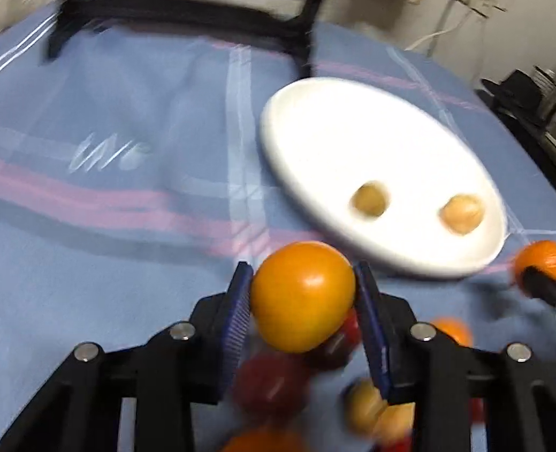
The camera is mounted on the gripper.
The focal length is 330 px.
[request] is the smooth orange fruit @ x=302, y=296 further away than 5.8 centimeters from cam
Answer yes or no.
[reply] Yes.
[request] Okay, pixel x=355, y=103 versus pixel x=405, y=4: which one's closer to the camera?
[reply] Looks like pixel x=355, y=103.
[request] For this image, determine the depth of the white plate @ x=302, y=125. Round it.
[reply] It's roughly 31 centimeters from the lens.
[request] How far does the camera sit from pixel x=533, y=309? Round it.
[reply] Its depth is about 24 centimeters.
